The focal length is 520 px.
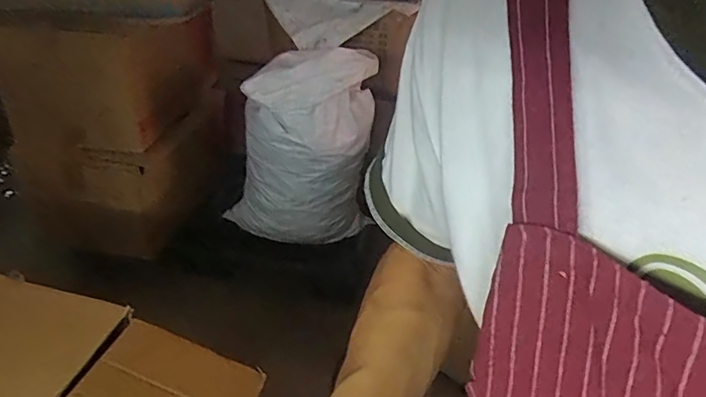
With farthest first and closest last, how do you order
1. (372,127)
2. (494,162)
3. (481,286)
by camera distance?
(372,127)
(481,286)
(494,162)

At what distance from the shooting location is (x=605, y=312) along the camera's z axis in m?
0.20

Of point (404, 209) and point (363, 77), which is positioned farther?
point (363, 77)

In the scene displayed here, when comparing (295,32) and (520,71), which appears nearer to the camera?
(520,71)

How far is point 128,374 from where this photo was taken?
644 millimetres

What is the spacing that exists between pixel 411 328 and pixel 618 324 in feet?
0.62

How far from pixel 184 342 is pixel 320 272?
3.356 ft

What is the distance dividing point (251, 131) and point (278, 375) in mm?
755

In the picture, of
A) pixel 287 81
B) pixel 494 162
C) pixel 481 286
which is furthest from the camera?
pixel 287 81

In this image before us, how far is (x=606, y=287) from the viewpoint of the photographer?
19.3 cm

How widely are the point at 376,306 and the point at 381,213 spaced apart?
70mm

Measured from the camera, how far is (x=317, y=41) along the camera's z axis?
1550 millimetres

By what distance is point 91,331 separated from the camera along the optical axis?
1.06m

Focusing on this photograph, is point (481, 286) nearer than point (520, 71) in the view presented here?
No

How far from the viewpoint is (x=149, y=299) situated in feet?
4.97

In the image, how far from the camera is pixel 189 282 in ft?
5.27

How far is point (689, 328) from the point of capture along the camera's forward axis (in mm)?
167

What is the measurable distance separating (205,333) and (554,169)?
1504 mm

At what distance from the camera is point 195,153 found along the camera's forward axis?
60.07 inches

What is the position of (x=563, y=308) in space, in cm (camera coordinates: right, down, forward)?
(8.4, 4.4, 20.7)

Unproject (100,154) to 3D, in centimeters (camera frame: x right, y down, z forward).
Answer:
(-66.0, -11.5, 136.0)

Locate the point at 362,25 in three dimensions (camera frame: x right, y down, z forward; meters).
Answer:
(0.028, -0.512, 1.540)

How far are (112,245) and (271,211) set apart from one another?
451 millimetres
